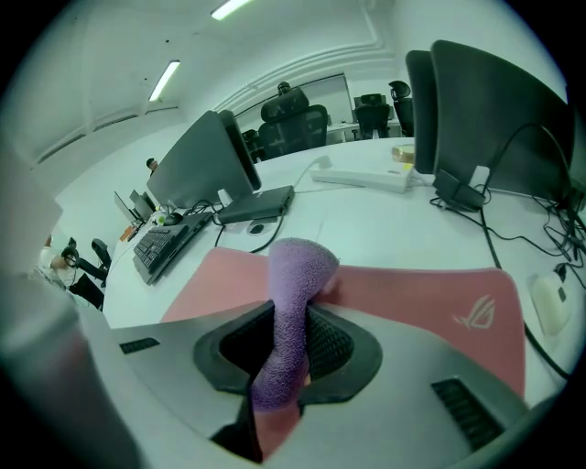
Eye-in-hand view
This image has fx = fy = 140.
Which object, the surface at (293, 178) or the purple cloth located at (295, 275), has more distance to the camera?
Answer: The surface at (293, 178).
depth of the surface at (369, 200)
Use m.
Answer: 0.224 meters.
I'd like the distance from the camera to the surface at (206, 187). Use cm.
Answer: 40.4 centimeters.
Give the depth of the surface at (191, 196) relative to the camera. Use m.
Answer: 0.473 meters.
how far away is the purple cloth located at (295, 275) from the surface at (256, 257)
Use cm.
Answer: 11.2 centimeters.
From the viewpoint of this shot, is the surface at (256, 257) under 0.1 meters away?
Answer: No.
